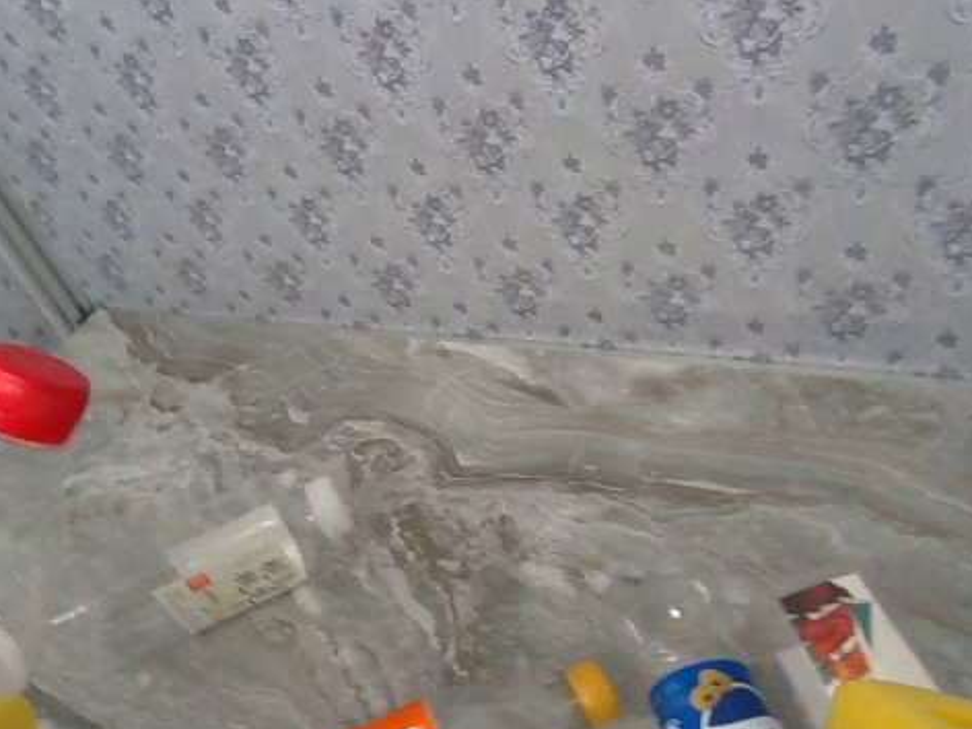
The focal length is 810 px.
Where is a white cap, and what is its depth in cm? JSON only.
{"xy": [330, 513], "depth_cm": 50.3}
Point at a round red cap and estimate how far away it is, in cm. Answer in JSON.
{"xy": [29, 396], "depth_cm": 21.8}
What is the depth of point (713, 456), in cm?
51.5
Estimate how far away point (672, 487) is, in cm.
50.7
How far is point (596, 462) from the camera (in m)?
0.537
